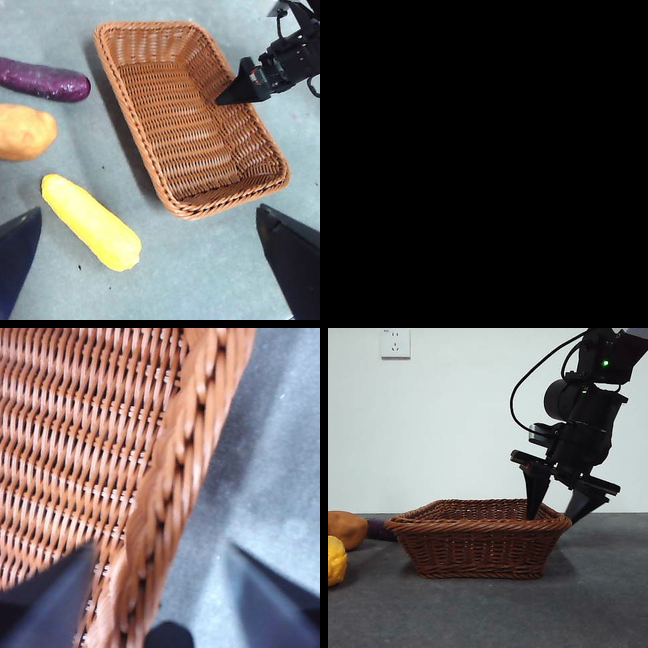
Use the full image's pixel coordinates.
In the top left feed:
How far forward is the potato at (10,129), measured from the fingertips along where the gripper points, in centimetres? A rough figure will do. Approximately 20 centimetres.
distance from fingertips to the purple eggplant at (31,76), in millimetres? I'd put it at 324 millimetres.
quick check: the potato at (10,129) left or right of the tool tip left
